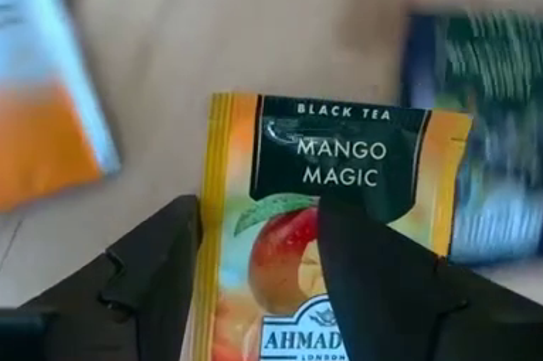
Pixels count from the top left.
tool tip to the orange Mango Magic sachet at [282, 264], in tool frame
Answer in a sentence.
From the current fingertip position, the orange Mango Magic sachet at [282, 264] is reached by moving 0.004 metres right, 0.005 metres down and 0.011 metres back.
how far is the dark blue sachet at [502, 136] off the gripper centerline, left or right? Answer in a sentence.
The lateral offset of the dark blue sachet at [502, 136] from the gripper fingertips is 0.054 metres right.
How far does the dark blue sachet at [502, 136] lie from the point of view of this shot? Answer in a sentence.
Relative to the camera, the dark blue sachet at [502, 136] sits at a depth of 0.104 metres.
What vertical offset, in the gripper frame, lies between the dark blue sachet at [502, 136] and the gripper's approach axis? Answer in a sentence.
The end-effector-frame vertical offset from the gripper line to the dark blue sachet at [502, 136] comes out to 0.020 metres up.
